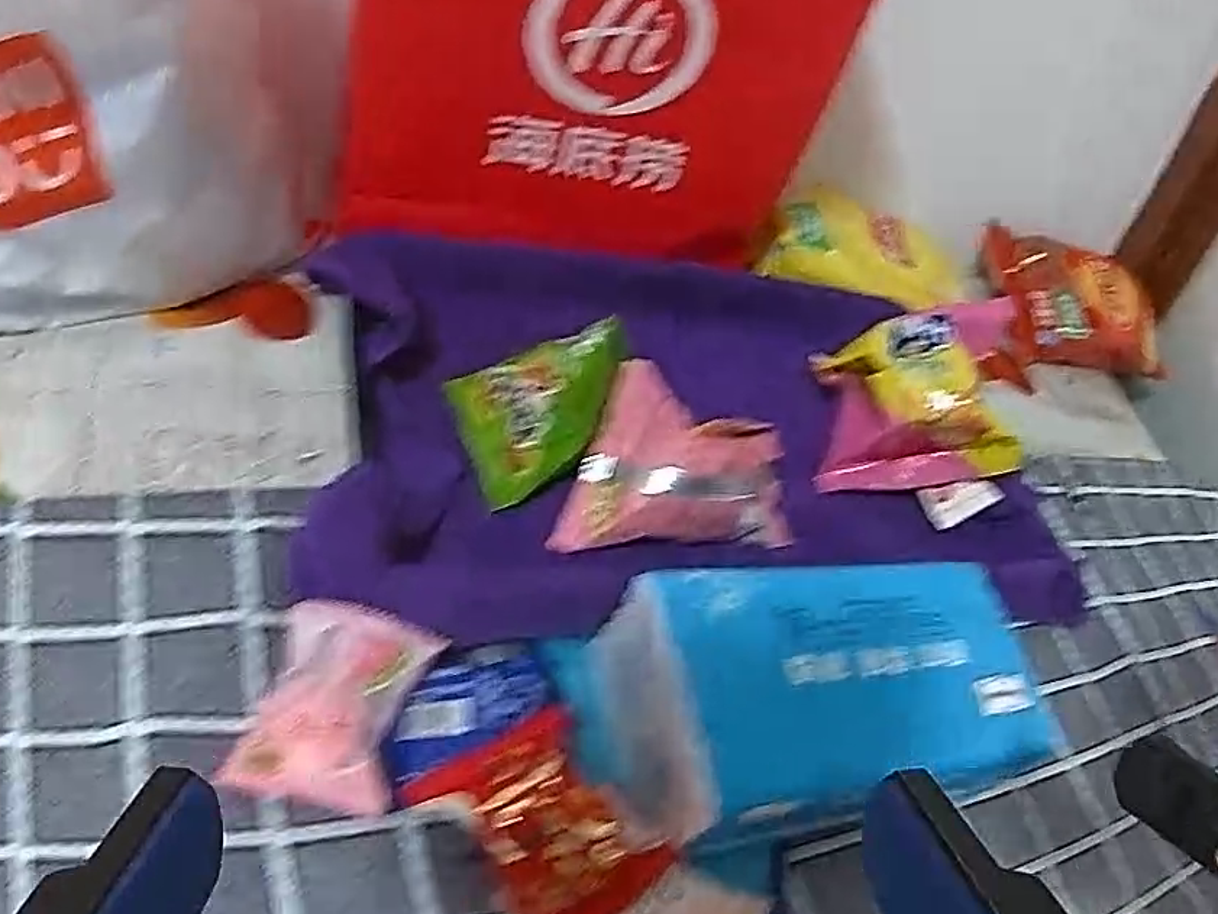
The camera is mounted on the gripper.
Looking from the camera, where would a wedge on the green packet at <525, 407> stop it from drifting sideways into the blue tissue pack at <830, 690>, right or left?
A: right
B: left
A
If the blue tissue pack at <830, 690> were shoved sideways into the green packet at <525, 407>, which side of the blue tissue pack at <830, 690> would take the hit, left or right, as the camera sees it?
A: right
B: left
B
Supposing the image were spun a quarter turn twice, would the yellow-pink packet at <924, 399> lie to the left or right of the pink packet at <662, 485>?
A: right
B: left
B
